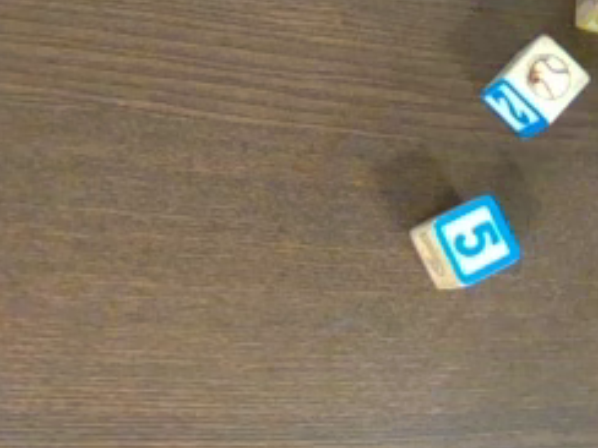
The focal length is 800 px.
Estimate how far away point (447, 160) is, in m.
0.371
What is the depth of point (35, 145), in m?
0.346
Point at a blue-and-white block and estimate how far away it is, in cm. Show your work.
Pixel: (466, 248)
Endpoints: (425, 265), (506, 225)
Span in pixels = √((506 − 425)² + (265 − 225)²) = 90 px
True span ≈ 3.8 cm
Depth = focal length × true span / span in pixels = 800 × 3.8 / 90 = 33.8 cm
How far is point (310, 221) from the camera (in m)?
0.356
